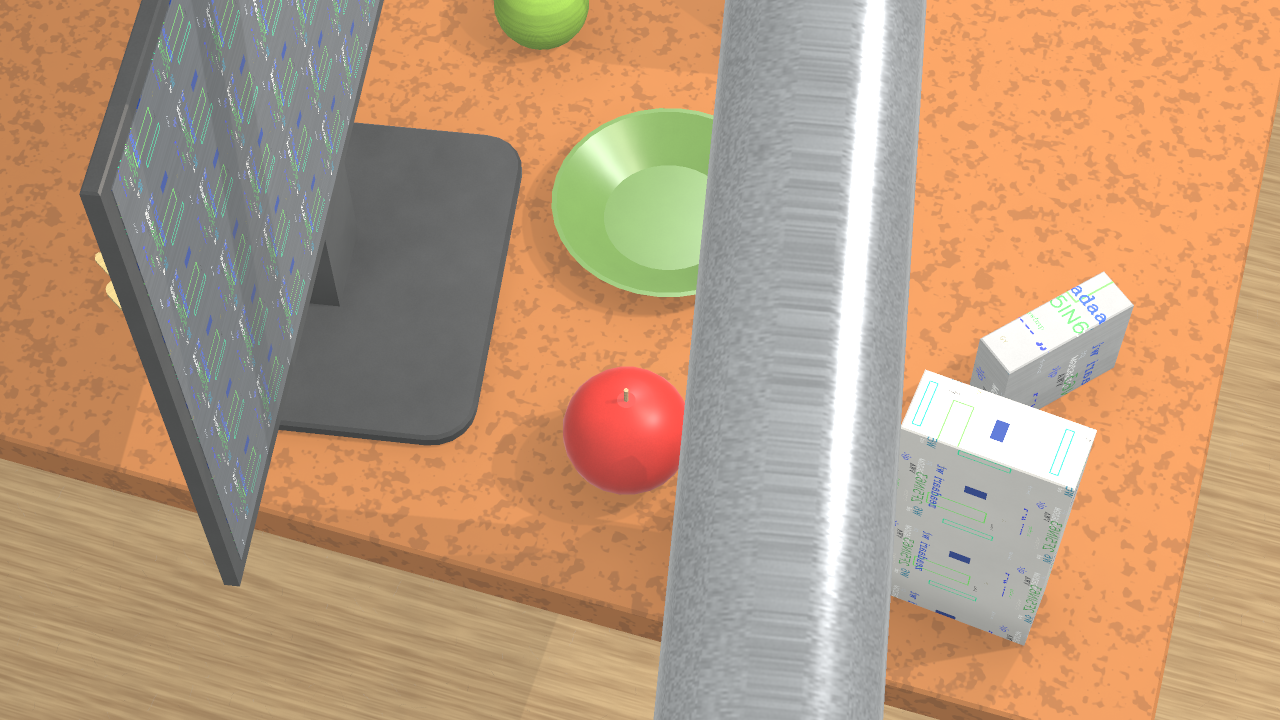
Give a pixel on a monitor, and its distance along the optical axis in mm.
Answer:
(252, 225), 1050 mm

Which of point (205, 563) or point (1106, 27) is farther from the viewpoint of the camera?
point (205, 563)

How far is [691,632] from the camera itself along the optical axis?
0.469 m

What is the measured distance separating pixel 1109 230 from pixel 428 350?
1.367 feet

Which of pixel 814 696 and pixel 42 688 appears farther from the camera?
pixel 42 688

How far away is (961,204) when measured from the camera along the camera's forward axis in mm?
1359

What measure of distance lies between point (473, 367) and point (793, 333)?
81.2 centimetres

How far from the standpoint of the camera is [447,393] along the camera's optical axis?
4.194 ft

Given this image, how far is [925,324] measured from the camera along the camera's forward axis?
131.3 cm

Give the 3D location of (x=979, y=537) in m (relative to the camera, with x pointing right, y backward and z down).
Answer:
(0.172, -1.127, 0.090)

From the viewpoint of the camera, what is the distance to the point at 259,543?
2.170 meters

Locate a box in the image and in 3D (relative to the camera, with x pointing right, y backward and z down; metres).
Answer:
(1055,345), at (0.228, -1.225, -0.008)

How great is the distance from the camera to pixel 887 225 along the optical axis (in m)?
0.503

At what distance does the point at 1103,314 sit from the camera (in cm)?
123.6

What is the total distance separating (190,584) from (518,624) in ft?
1.051

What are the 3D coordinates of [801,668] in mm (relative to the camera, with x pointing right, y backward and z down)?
(33, -458, 63)

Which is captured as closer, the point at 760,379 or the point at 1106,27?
the point at 760,379

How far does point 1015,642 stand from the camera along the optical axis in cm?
120.2

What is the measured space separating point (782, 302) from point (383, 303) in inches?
33.21
